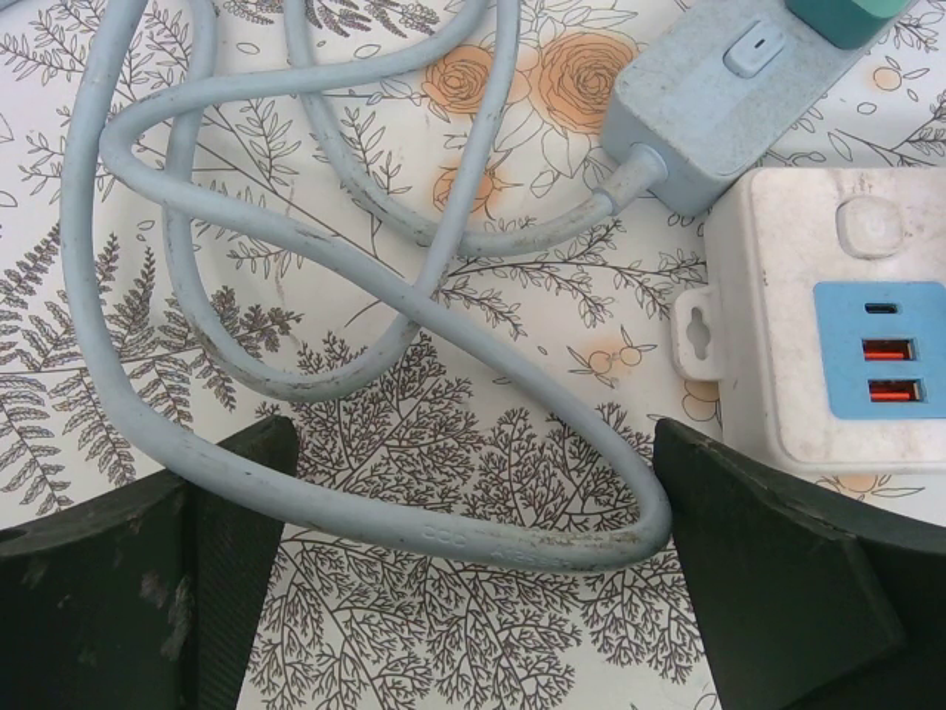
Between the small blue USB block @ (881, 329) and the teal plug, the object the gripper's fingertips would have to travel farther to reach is the teal plug.
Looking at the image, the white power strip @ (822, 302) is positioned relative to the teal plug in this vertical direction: down.
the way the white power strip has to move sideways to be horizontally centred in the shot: left.
